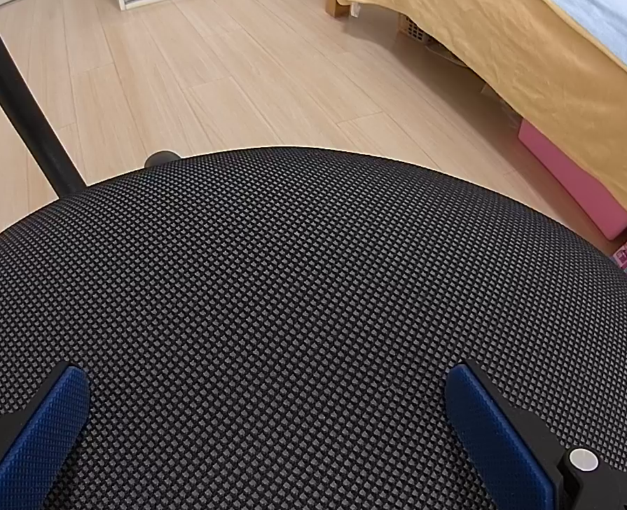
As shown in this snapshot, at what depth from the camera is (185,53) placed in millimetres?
1063

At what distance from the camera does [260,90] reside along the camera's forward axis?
0.972 metres

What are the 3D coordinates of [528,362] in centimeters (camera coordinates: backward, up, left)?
(-12.2, -3.4, -6.9)

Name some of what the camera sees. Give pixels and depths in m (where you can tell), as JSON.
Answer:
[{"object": "office chair", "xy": [276, 265], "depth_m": 0.136}, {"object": "blue cover", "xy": [613, 6]}]

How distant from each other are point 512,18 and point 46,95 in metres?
1.144

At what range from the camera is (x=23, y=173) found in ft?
2.518

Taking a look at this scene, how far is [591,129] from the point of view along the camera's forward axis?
636 mm

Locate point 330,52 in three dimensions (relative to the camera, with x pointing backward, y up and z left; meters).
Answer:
(-1.093, 0.555, -0.056)

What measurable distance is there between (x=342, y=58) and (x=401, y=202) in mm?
1050

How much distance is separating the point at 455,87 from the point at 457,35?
0.215 m

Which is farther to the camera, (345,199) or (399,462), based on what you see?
(345,199)

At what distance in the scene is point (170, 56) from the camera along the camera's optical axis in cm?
105.6

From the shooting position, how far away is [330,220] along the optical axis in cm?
15.0

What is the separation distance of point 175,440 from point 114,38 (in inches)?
54.59

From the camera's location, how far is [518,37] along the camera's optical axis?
69.0 centimetres

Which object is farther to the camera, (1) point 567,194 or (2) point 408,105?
(2) point 408,105

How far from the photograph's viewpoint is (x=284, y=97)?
957 mm
